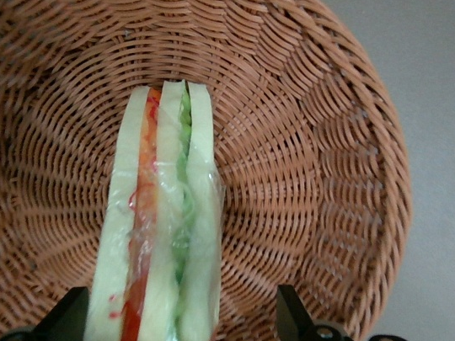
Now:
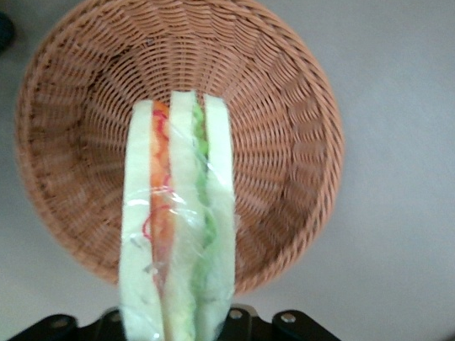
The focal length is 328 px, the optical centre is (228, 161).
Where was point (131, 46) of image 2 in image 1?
[100, 38]
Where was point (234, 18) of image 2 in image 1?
[265, 12]
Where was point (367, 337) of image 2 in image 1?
out of view
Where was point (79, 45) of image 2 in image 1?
[11, 22]
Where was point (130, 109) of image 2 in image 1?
[88, 130]
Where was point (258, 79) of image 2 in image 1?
[283, 107]
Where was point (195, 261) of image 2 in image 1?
moved
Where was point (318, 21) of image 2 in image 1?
[375, 34]
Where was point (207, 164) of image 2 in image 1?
moved
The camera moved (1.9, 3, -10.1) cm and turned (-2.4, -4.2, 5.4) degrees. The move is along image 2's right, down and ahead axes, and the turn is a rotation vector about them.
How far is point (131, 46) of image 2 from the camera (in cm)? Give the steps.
In image 1: (100, 38)
Lens distortion: small
With the camera's turn undone = (100, 38) rotated by (2.4, 4.2, -5.4) degrees = (114, 37)
Parallax in x = 114 - 131 = -17 px
Pixels from centre = 114 - 228 = -114 px
Depth = (focal length * move right - pixels from centre * move ahead) / parallax = (328 * 1.9 - (-114) * (-10.1)) / (-17) = (623.2 - 1151.4) / (-17) = -528.2 / (-17) = 31.1 cm
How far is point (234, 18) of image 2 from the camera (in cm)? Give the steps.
In image 1: (265, 12)
Lens distortion: small
With the camera's turn undone = (265, 12) rotated by (2.4, 4.2, -5.4) degrees = (275, -11)
Parallax in x = 275 - 234 = 41 px
Pixels from centre = 275 - 228 = 47 px
Depth = (focal length * move right - pixels from centre * move ahead) / parallax = (328 * 1.9 - 47 * (-10.1)) / 41 = (623.2 - (-474.7)) / 41 = 1097.9 / 41 = 26.8 cm
